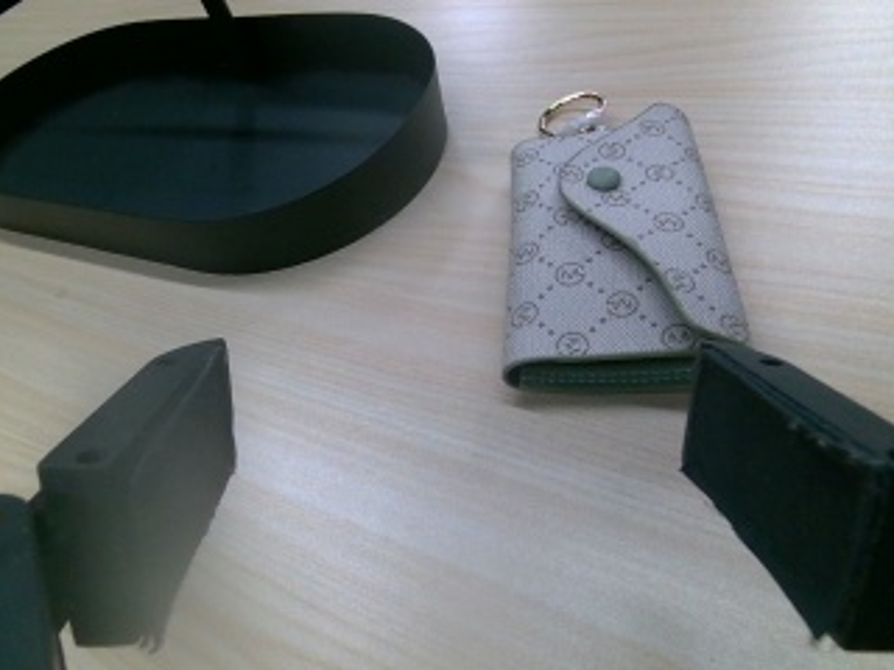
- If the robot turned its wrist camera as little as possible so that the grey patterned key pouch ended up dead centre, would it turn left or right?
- Right
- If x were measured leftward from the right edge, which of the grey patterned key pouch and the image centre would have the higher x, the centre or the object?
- The centre
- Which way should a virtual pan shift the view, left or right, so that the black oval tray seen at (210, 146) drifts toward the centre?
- Left
